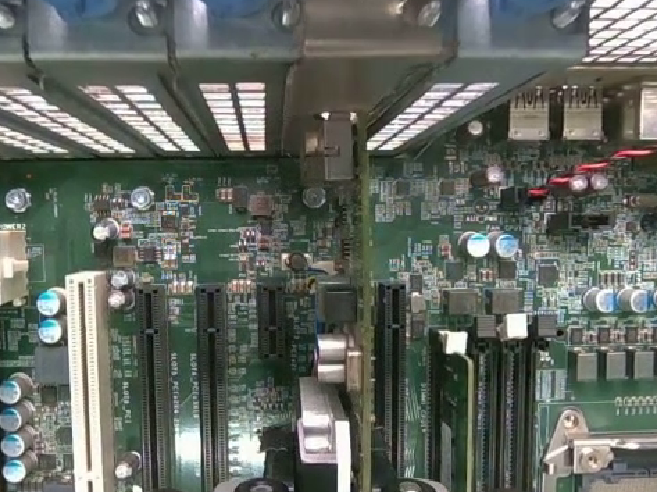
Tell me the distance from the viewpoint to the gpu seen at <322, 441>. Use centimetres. Somewhere near 12 cm.
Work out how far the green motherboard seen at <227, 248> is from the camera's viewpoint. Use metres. About 0.19 m.
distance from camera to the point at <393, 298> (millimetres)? 186 mm, roughly.
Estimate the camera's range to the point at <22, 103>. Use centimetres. I'd estimate 10 cm.
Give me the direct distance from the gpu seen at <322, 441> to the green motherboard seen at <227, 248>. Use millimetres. That's roughly 86 mm.
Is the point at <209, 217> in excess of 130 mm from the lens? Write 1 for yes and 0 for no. 1
